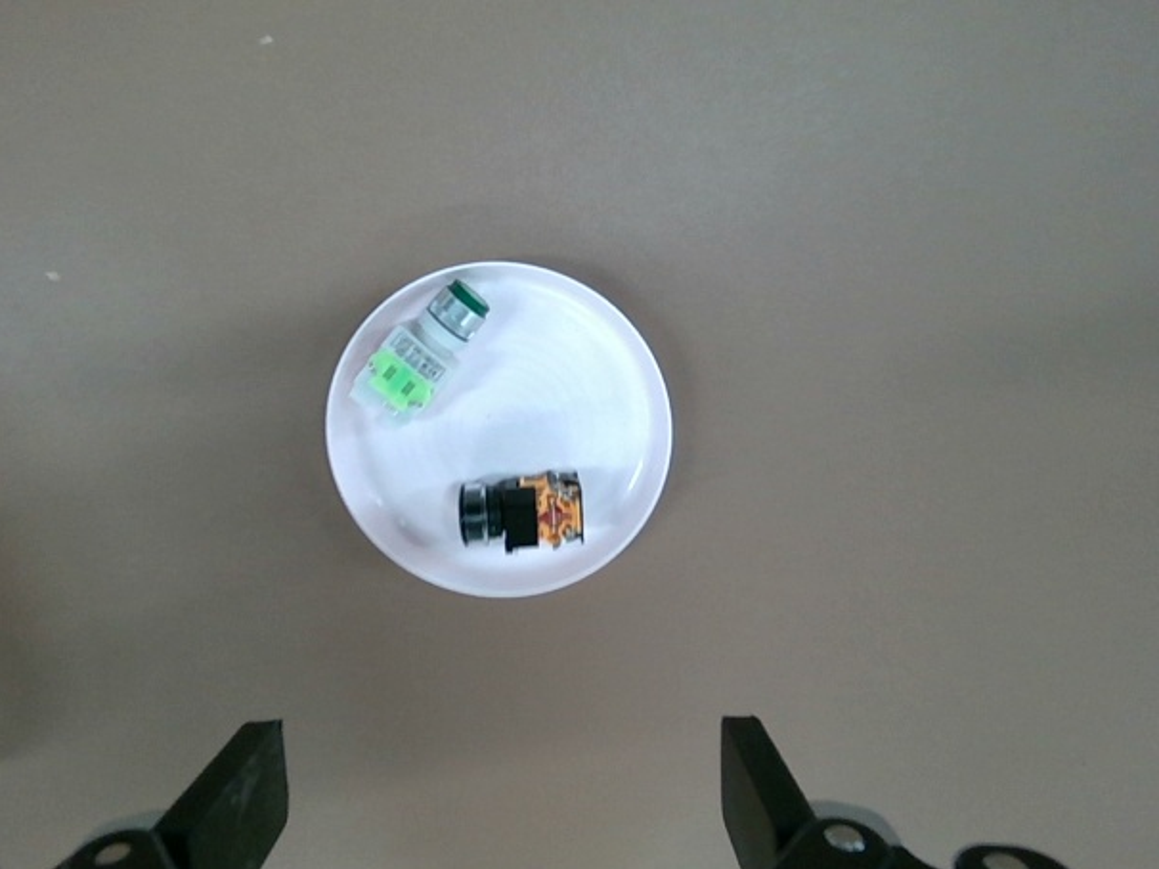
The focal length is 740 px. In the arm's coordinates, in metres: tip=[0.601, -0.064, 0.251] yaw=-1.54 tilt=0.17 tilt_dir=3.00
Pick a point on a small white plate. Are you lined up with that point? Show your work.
Small white plate: pixel (557, 387)
Spot straight below the gripper: (539, 437)
Offset right in the image ≈ 0.010 m
Offset up in the image ≈ 0.028 m
Image right, in the arm's axes = (cos(yaw), sin(yaw)) = (cos(-1.54), sin(-1.54)) = (0.031, -1.000)
Image up, in the arm's axes = (-sin(yaw), cos(yaw)) = (1.000, 0.031)
Move = offset right × image right + offset up × image up = 0.010 × (0.031, -1.000) + 0.028 × (1.000, 0.031) = (0.028, -0.009) m
New position = tip + move = (0.601, -0.064) + (0.028, -0.009) = (0.629, -0.073) m
Distance to move = √(0.028² + (-0.009)²) = 0.029 m
Lined up (within 0.02 m)? 0.029 ≥ 0.02, so no
